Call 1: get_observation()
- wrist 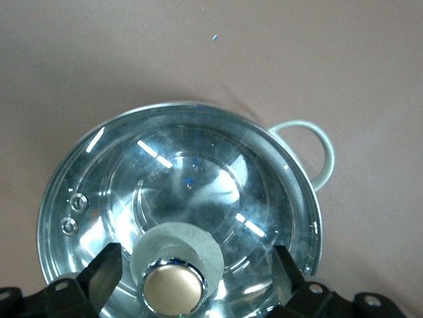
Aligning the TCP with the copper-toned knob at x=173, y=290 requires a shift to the left.
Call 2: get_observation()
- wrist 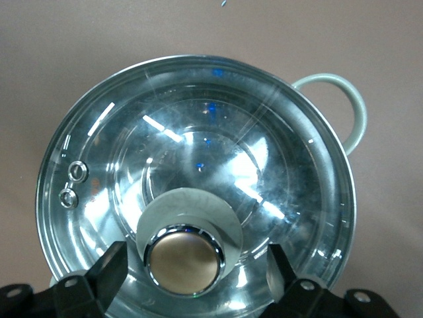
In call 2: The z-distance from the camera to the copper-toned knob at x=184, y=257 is five inches.
